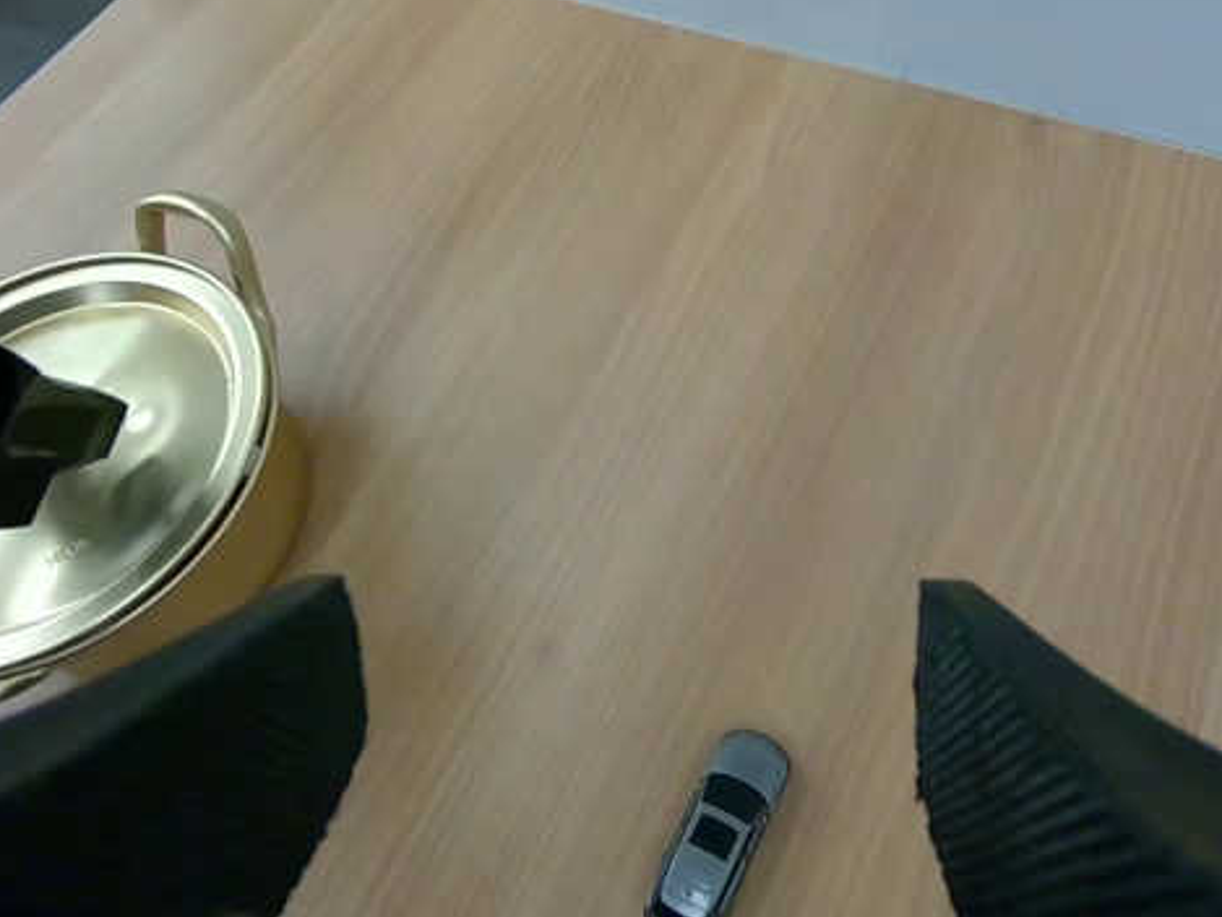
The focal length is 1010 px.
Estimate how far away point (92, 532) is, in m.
0.343
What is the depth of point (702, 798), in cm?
33.0
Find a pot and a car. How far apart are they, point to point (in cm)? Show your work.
Pot: pixel (152, 540), depth ≈ 34.0 cm
Car: pixel (741, 788), depth ≈ 33.3 cm
Offset in the image plane ≈ 21.6 cm
Depth offset = 34.0 - 33.3 = 0.7 cm
Distance = √(offset in the image plane² + depth offset²) = √(21.6² + 0.7²) = 21.6 cm
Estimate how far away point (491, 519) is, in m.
0.410
